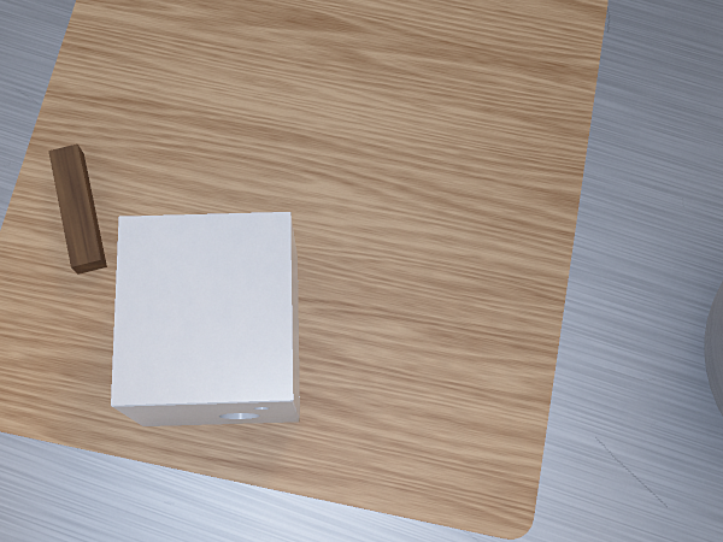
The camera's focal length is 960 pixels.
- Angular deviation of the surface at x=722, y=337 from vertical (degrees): 6
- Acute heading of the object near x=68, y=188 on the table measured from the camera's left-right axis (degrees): 75
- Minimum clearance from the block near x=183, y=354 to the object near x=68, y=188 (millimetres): 19
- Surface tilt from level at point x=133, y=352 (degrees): 0
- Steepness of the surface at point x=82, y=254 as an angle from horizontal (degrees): 0
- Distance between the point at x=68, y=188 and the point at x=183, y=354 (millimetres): 122
